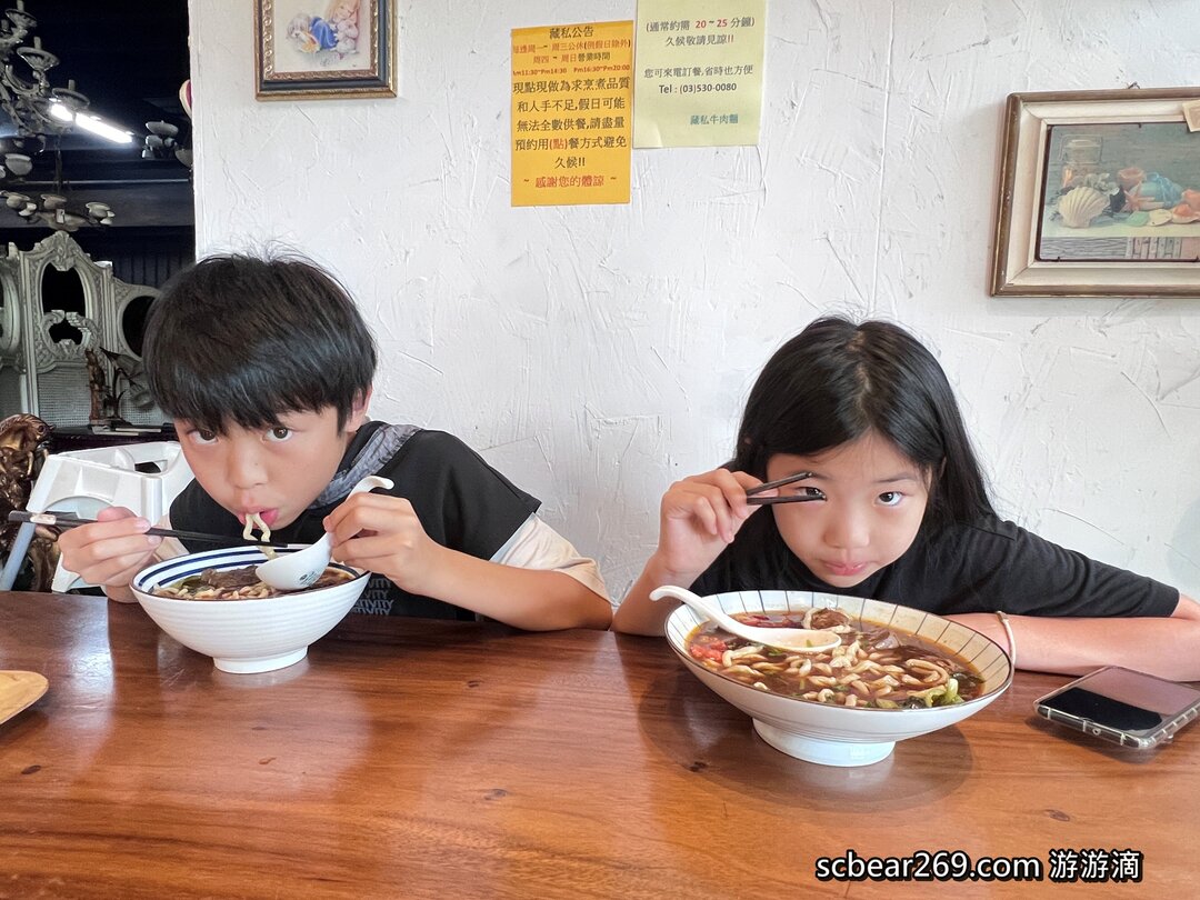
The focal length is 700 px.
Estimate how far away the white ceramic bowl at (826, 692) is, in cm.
69.4
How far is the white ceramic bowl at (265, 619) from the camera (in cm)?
85.8
